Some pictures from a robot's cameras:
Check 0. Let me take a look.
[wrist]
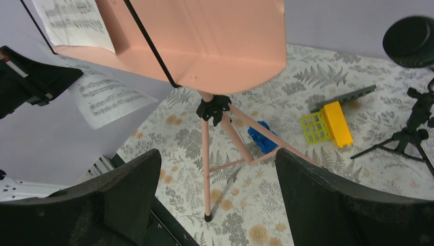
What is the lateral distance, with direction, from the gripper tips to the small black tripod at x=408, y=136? 14.0in to the right.
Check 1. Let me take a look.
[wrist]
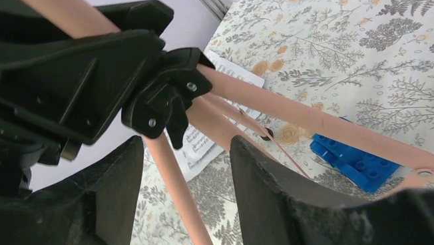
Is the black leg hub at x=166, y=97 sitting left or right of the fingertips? Left.
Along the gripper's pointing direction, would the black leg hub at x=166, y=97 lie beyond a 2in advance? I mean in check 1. No.
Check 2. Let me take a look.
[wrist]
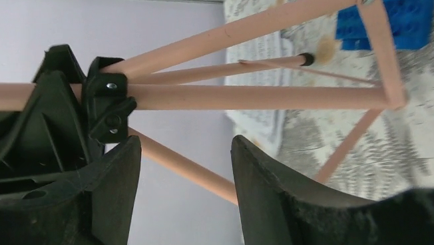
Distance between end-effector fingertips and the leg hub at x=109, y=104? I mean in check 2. About 2.4in.
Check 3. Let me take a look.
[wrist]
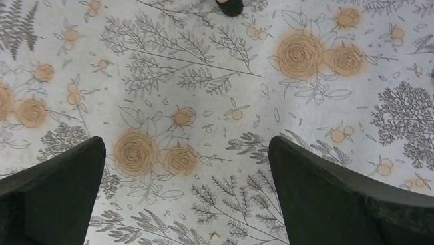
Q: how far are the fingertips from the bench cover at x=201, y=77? About 4.8in.
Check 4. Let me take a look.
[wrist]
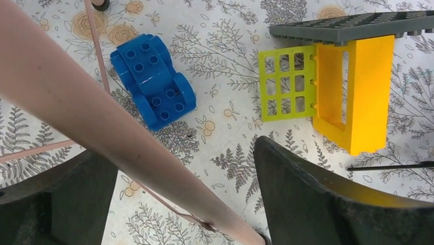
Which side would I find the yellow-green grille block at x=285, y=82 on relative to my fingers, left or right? Right.
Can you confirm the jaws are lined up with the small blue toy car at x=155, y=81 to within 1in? No.
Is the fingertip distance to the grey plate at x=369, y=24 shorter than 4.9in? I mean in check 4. No.
